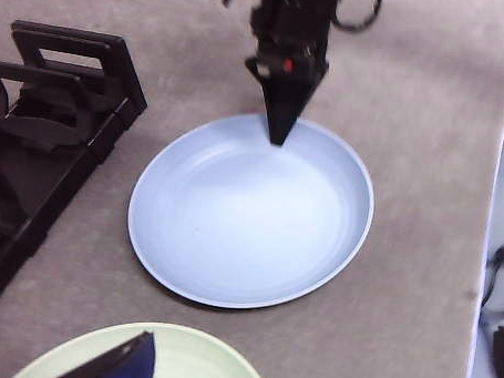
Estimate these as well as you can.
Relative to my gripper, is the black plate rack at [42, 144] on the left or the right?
Left.
